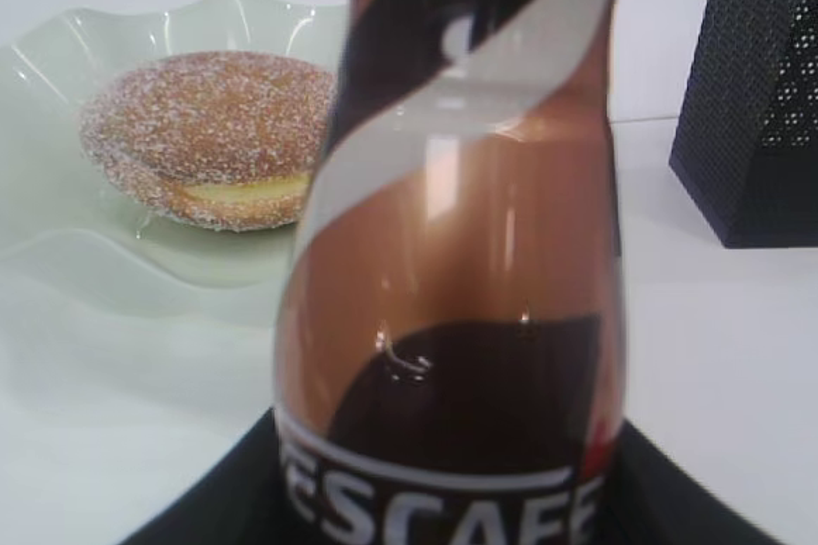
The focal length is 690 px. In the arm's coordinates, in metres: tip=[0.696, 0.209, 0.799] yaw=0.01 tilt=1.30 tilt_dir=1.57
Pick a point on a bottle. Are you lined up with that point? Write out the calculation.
Bottle: at (458, 313)
Spot straight below the gripper: (441, 456)
Error right in the picture ≈ 0.000 m
Error up in the picture ≈ -0.017 m, after correcting for the viewing angle (in raw pixels, the point is above the landing spot)
Picture right, in the arm's axes = (cos(yaw), sin(yaw)) = (cos(0.01), sin(0.01)) = (1.000, 0.010)
Picture up, in the arm's axes = (-sin(yaw), cos(yaw)) = (-0.010, 1.000)
Move = error right * picture right + error up * picture up = 0.000 * (1.000, 0.010) + (-0.017) * (-0.010, 1.000) = (0.000, -0.017) m
Goal = tip + move = (0.696, 0.209) + (0.000, -0.017) = (0.696, 0.192) m
Length of the move = sqrt(0.000^2 + (-0.017)^2) = 0.017 m
Lined up (within 0.02 m)? 0.017 < 0.02, so yes
